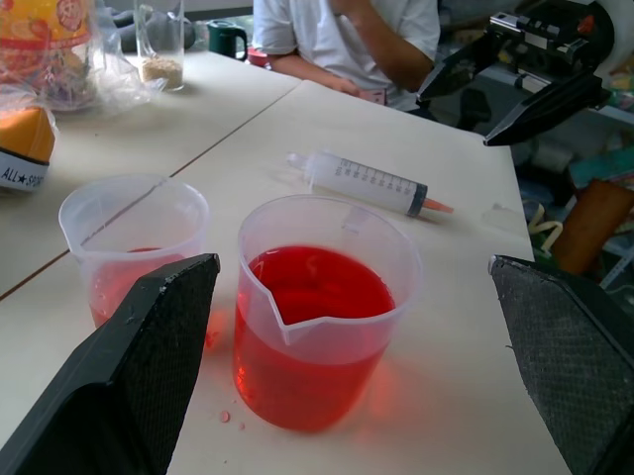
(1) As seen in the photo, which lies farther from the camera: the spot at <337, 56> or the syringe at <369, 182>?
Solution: The spot at <337, 56>.
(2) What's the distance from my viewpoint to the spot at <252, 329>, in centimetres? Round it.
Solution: Looks like 18 centimetres.
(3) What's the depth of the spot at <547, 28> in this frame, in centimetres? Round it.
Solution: Its depth is about 25 centimetres.
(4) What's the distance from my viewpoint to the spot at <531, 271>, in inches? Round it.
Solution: Close to 3 inches.
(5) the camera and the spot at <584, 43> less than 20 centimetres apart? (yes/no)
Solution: No.
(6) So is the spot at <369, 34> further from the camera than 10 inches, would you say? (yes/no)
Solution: Yes.
